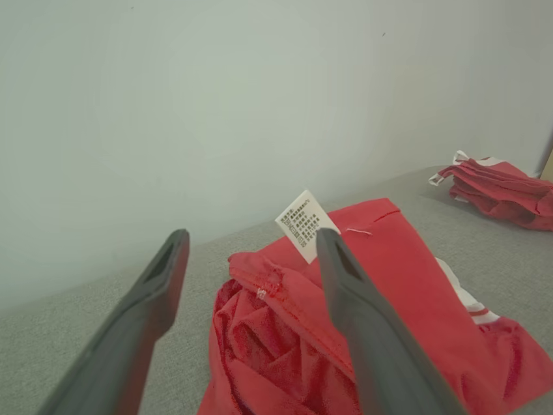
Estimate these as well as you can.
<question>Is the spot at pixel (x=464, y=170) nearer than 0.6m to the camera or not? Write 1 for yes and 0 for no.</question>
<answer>1</answer>
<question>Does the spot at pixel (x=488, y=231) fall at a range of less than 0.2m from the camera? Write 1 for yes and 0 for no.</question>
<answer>0</answer>
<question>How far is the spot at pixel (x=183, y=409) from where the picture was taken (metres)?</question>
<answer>0.176m</answer>
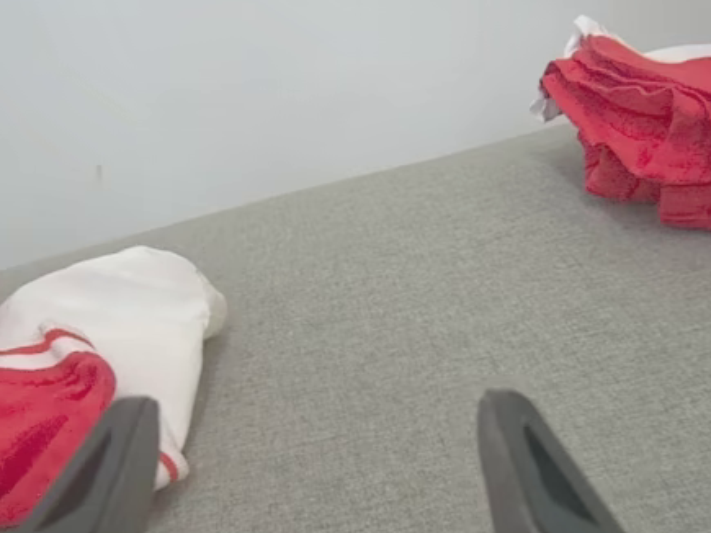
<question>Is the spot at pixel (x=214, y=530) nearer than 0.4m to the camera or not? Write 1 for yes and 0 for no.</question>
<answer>1</answer>
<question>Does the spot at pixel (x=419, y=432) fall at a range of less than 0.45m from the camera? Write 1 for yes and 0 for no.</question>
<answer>1</answer>
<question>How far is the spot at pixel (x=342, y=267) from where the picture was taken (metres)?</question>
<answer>0.353m</answer>
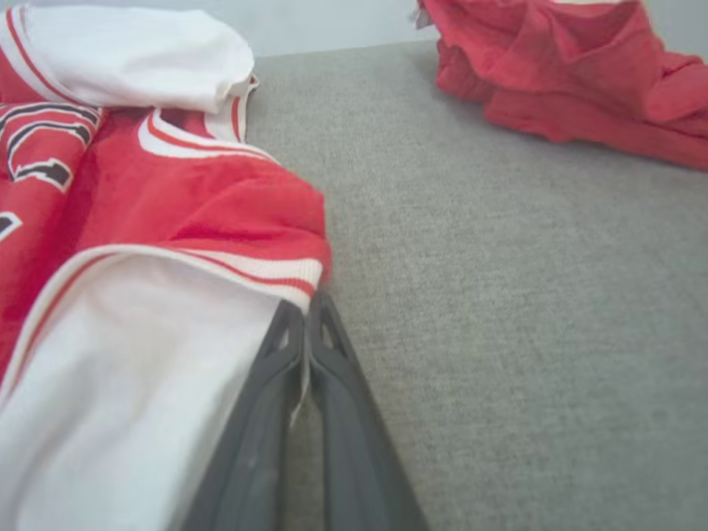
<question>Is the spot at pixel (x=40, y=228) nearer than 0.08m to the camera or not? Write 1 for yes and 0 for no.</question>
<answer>0</answer>
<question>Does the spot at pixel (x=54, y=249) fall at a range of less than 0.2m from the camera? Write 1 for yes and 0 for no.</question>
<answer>1</answer>
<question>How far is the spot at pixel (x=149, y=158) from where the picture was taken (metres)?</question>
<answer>0.153m</answer>
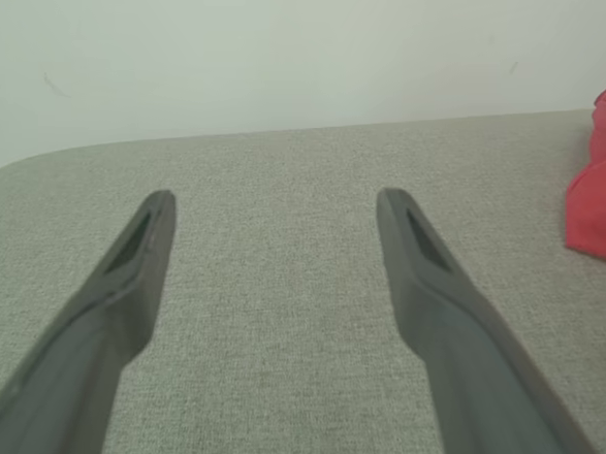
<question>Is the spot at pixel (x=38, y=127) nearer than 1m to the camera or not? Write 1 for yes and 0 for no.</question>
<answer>1</answer>
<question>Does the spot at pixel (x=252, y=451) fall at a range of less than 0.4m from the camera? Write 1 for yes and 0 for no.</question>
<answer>1</answer>
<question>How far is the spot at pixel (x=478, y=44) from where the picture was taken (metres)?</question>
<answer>0.613m</answer>
